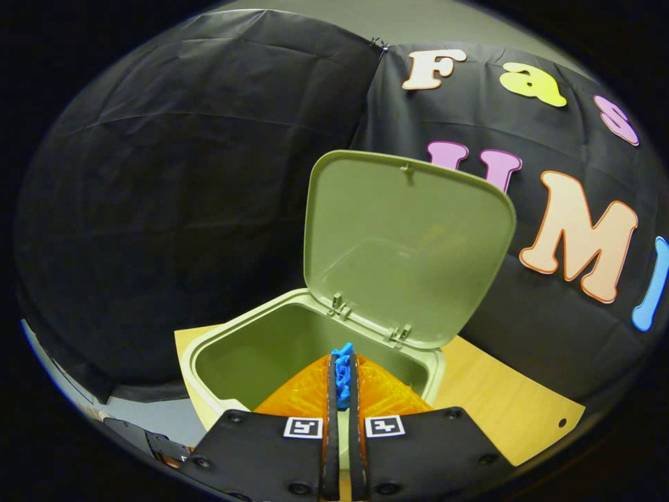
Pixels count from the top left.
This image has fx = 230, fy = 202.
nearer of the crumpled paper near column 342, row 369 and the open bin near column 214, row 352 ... The crumpled paper.
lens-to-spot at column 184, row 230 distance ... 63.7 cm.
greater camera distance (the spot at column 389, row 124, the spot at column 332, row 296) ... The spot at column 389, row 124.
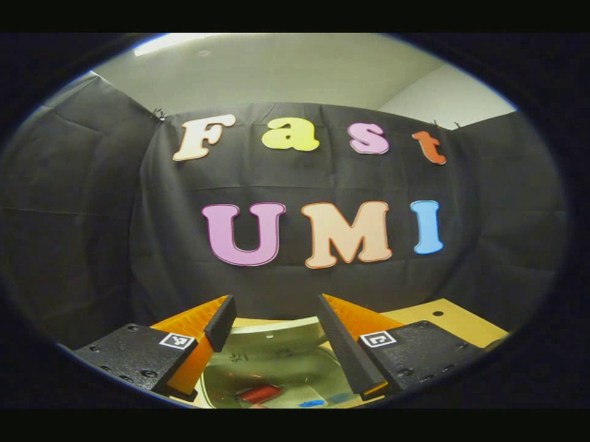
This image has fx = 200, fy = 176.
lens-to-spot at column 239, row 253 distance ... 73.8 cm.
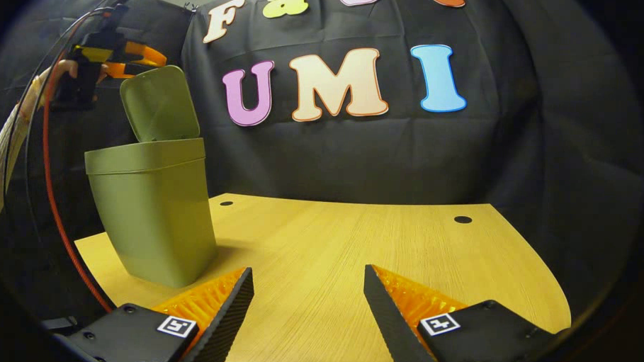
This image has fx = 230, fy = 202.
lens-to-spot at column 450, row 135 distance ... 68.6 cm.
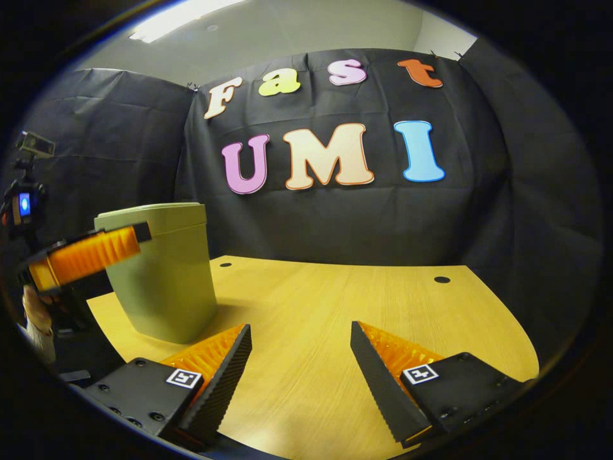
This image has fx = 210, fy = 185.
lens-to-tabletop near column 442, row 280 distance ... 55.6 cm.
